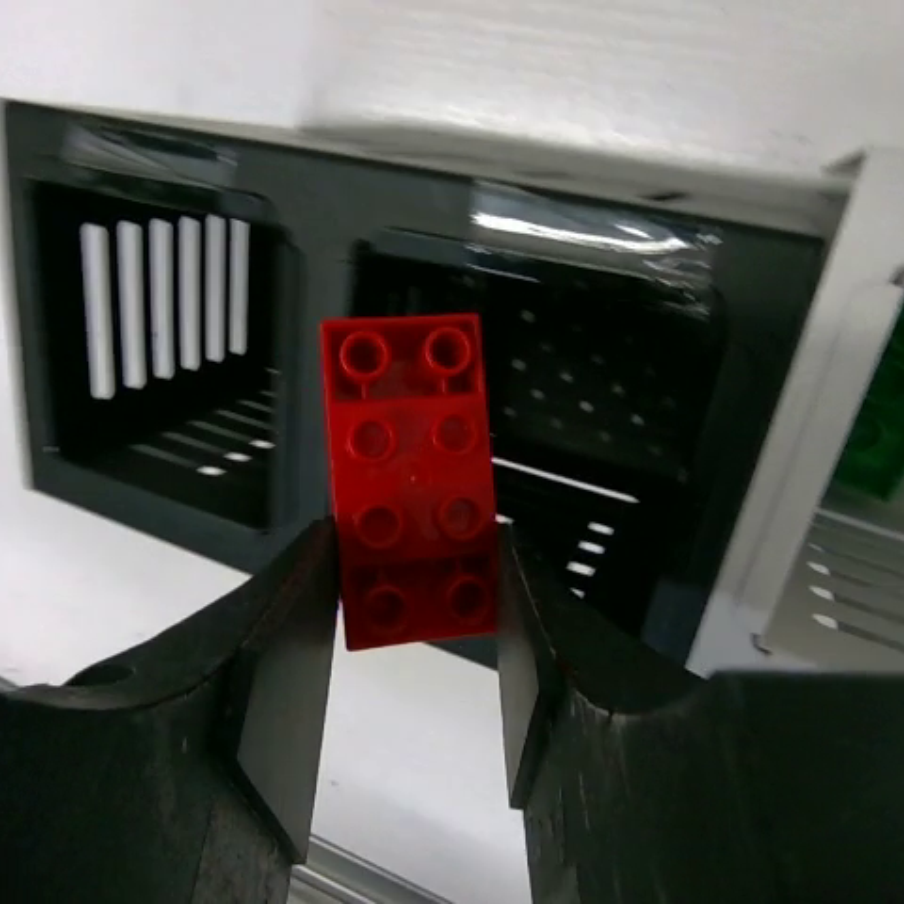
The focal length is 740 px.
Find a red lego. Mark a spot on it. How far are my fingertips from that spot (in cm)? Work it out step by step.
Where the fingertips would meet: pixel (416, 541), depth: about 14.9 cm
Red lego: pixel (405, 396), depth: about 14.3 cm
Forward = object depth - fingertip depth = 14.3 - 14.9 = -0.6 cm
Right of the fingertips: about -0.2 cm
Down from the fingertips: about -2.9 cm
Distance = sqrt(forward^2 + right^2 + down^2) = sqrt((-0.6)^2 + (-0.2)^2 + (-2.9)^2) = 3.0 cm
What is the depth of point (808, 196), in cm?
22.9
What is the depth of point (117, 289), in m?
0.216
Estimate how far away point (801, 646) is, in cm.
14.5
